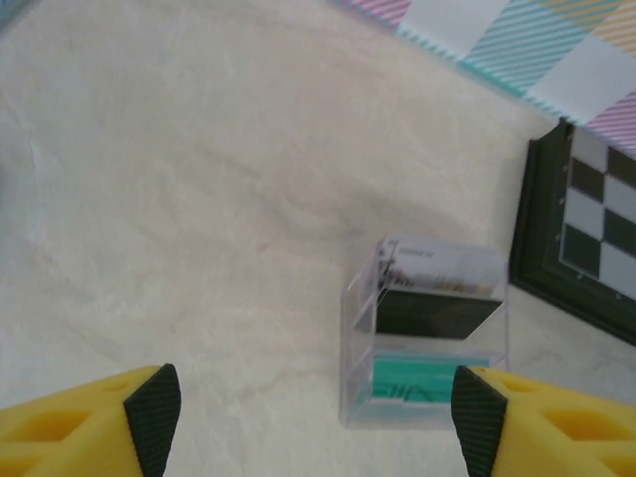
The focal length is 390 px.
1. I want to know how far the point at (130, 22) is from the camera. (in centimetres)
Approximately 34.4 centimetres.
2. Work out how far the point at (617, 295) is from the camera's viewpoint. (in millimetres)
Approximately 327 millimetres.
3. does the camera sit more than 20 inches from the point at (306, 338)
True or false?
False.
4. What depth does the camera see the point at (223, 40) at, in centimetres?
Approximately 36.3 centimetres.
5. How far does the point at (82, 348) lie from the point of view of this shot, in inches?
Approximately 9.7 inches.
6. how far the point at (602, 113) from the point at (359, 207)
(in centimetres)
Approximately 34.7 centimetres.
